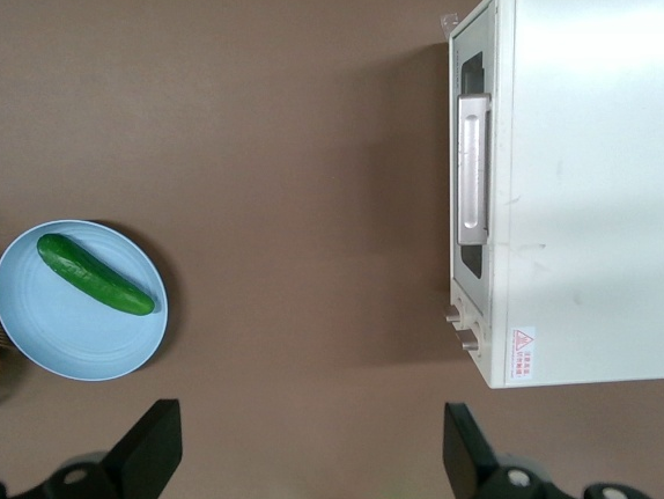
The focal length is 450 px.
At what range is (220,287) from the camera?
620 millimetres

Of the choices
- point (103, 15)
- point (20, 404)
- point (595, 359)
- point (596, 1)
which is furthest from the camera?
point (20, 404)

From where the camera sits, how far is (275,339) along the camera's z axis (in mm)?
638

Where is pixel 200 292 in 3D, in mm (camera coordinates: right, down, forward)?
(-180, 59, 621)

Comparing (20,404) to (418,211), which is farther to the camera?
(20,404)

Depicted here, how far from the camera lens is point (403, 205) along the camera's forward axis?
0.591 metres

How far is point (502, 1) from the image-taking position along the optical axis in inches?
13.64

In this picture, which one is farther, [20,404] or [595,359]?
[20,404]

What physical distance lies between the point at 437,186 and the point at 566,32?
0.259 m

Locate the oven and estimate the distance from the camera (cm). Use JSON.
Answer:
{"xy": [598, 178], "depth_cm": 37.4}

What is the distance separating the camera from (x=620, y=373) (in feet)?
1.376

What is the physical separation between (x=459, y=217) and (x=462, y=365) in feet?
1.059

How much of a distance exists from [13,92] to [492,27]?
1.841ft

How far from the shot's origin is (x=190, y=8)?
1.758ft

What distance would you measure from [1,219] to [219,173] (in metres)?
0.294

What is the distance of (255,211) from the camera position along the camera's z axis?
594mm

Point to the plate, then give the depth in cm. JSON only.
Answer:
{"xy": [43, 331], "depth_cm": 62.3}

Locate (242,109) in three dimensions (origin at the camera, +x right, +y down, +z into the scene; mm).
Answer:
(-112, -176, 563)

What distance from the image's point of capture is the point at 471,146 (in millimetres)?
387
